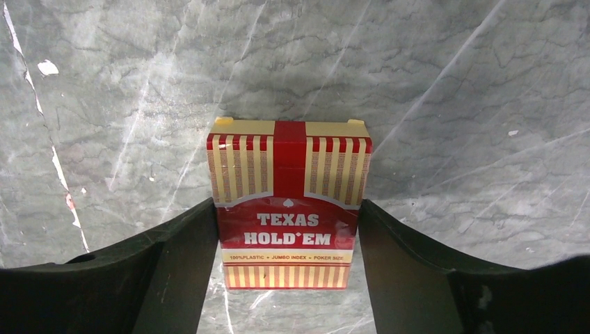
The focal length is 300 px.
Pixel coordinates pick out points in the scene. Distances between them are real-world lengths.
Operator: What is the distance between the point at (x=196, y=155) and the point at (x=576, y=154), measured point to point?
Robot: 184 mm.
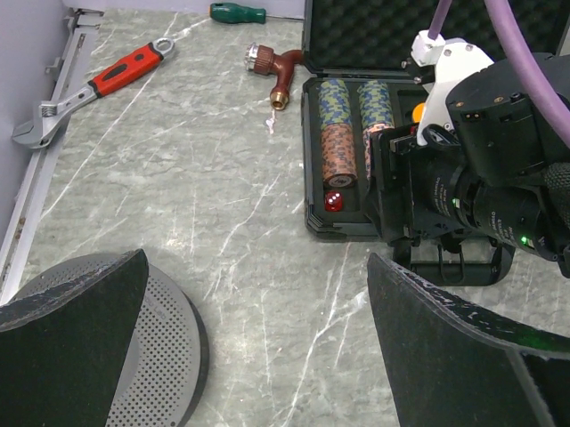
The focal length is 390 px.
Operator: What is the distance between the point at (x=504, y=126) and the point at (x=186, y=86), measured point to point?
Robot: 453 mm.
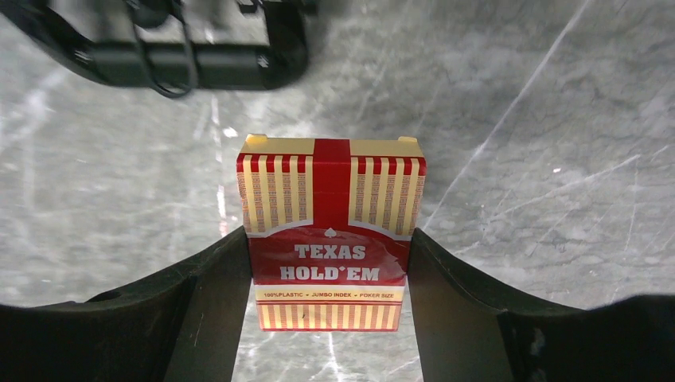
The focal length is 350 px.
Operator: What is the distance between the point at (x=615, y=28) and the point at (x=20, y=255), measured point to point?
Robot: 423 mm.
